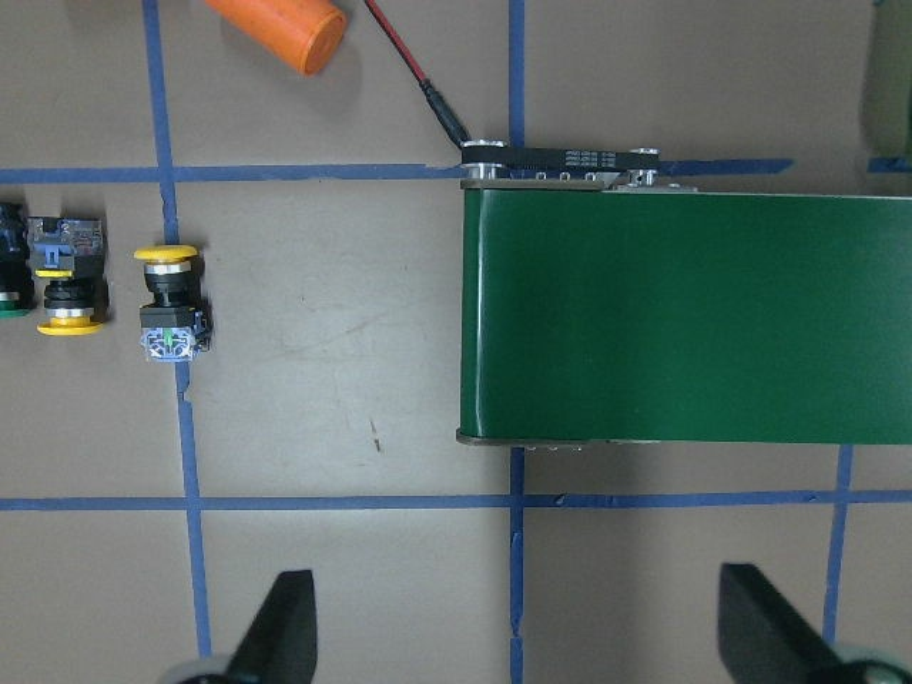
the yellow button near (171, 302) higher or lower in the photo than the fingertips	higher
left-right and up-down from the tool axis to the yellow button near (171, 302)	21 cm to the left, 5 cm up
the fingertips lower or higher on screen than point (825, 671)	higher
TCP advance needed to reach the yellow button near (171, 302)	28 cm
